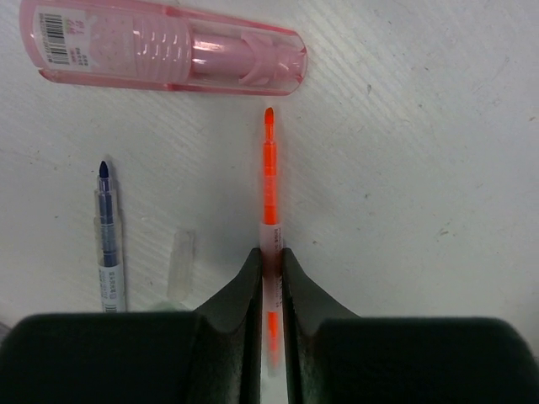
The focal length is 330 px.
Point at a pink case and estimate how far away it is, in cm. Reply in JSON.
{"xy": [173, 46], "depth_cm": 9.9}
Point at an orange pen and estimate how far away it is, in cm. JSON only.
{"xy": [269, 181], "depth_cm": 13.0}
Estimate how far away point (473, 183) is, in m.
0.140
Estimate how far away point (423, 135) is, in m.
0.129
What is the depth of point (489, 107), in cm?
12.5
